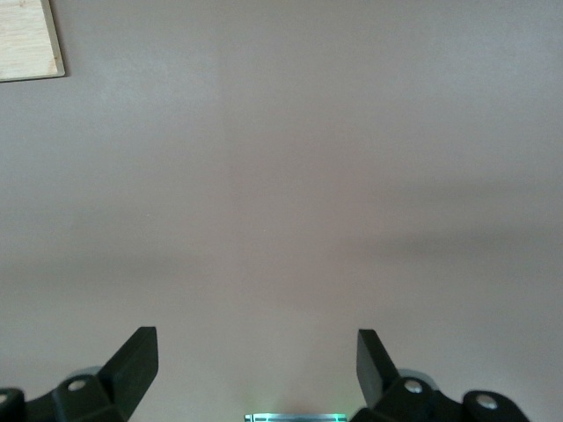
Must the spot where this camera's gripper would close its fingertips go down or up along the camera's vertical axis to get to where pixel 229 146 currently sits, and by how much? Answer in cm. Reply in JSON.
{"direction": "up", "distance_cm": 16.0}

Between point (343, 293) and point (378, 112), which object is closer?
point (378, 112)

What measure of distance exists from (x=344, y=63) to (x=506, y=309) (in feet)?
1.57

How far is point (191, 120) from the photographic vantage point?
20.07 inches

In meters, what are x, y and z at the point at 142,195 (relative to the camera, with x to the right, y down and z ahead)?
(-0.227, -0.027, 0.547)

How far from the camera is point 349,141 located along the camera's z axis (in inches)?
19.90

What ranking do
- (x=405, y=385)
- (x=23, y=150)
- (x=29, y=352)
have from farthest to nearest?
1. (x=29, y=352)
2. (x=23, y=150)
3. (x=405, y=385)

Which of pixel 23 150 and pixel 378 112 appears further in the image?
pixel 23 150

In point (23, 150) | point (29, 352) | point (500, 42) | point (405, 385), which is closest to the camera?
point (405, 385)

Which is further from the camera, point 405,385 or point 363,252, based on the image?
point 363,252

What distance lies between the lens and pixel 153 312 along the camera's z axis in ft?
1.99

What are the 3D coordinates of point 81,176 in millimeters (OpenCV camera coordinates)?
(-326, -58, 544)

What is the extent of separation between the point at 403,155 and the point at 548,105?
208 millimetres

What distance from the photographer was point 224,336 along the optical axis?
0.61 metres

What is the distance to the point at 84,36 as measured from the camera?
0.49 m

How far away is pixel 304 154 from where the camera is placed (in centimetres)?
51.4

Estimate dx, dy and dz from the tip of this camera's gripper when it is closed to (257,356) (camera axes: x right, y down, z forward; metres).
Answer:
(-0.037, 0.203, 0.454)

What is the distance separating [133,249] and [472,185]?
55.4 centimetres

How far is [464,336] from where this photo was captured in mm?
583

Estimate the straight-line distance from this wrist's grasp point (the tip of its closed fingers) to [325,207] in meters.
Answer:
0.39

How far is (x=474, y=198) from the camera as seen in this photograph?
51.7 cm

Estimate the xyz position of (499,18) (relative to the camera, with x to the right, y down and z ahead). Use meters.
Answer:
(0.288, -0.259, 0.450)

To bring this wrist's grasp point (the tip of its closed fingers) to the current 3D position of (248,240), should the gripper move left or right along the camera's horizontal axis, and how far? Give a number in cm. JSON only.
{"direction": "left", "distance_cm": 4.7}

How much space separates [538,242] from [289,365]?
463 mm

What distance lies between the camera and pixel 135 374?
128 millimetres

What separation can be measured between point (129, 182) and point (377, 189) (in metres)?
0.39

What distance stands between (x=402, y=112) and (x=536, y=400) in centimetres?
57.2
